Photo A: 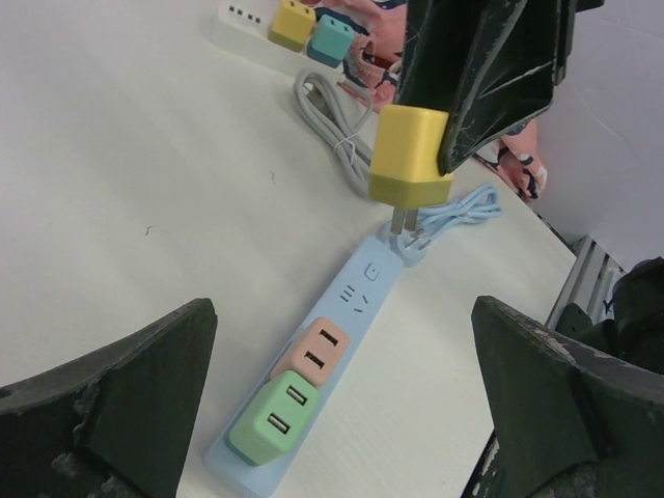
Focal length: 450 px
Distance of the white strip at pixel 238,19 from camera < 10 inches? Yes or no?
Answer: No.
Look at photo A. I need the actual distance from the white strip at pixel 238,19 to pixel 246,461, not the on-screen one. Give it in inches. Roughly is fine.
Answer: 18
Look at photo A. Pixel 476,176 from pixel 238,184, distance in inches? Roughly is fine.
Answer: 15
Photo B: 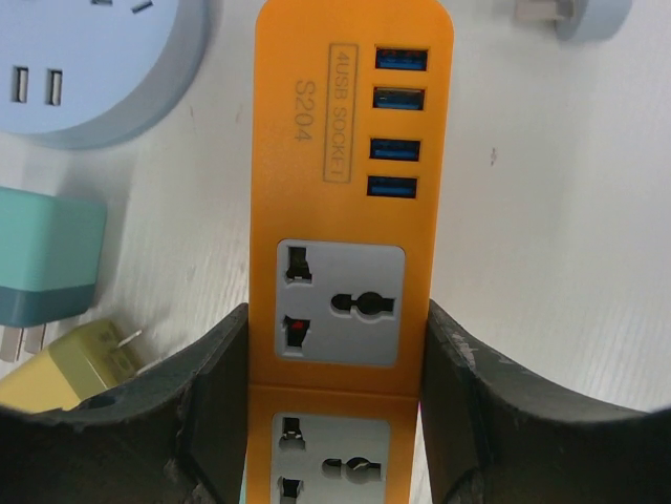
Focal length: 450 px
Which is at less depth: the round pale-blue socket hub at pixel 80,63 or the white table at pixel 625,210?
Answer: round pale-blue socket hub
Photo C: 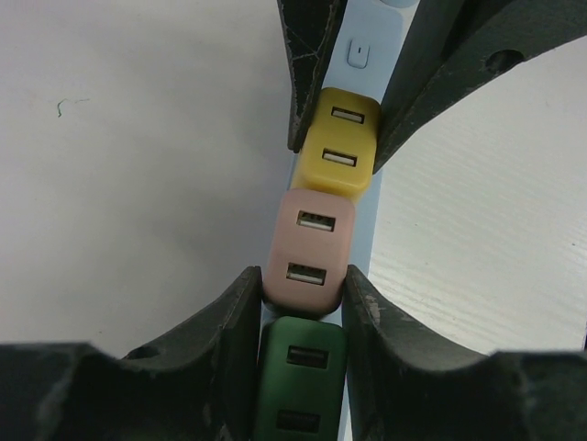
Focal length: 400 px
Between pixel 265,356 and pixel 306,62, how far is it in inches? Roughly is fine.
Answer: 3
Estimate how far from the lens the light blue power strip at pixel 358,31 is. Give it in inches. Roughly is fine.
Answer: 8
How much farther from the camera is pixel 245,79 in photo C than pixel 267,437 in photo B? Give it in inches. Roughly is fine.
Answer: 4
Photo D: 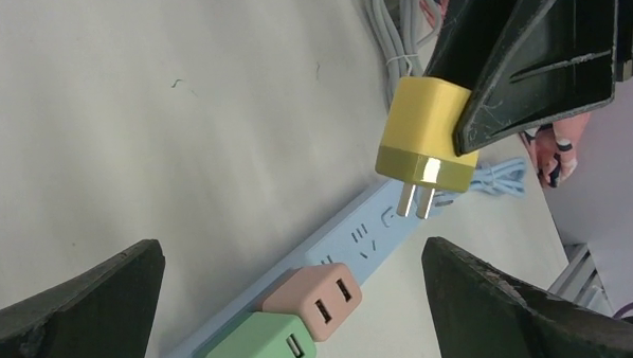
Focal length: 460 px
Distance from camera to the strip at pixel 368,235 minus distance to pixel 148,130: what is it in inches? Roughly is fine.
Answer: 2
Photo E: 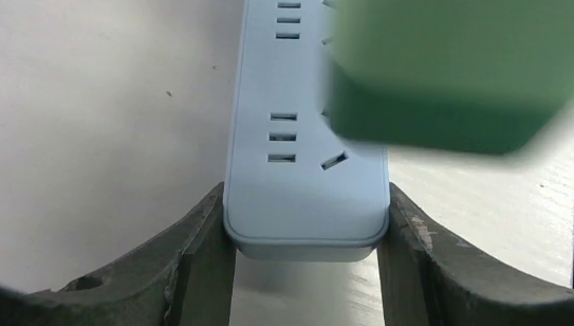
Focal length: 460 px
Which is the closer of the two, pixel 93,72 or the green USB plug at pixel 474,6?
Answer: green USB plug at pixel 474,6
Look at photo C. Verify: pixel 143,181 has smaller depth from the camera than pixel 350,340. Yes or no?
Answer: No.
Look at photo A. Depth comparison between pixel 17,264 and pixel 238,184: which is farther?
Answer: pixel 238,184
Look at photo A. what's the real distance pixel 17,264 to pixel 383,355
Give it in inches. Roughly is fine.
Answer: 11
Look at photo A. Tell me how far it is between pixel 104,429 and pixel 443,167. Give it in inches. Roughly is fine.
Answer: 7
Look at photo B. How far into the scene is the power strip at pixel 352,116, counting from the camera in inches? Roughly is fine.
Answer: 4
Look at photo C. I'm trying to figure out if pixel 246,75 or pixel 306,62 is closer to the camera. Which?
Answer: pixel 306,62
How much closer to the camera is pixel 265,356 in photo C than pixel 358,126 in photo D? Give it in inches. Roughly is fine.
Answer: 13
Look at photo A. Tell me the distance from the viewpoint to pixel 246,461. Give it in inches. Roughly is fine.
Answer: 10
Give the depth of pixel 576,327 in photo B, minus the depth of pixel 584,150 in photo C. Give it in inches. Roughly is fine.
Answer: -2
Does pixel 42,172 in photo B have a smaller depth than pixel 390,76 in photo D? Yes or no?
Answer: Yes.
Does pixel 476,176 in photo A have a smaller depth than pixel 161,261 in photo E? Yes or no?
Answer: No.
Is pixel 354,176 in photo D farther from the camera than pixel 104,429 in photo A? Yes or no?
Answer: Yes.
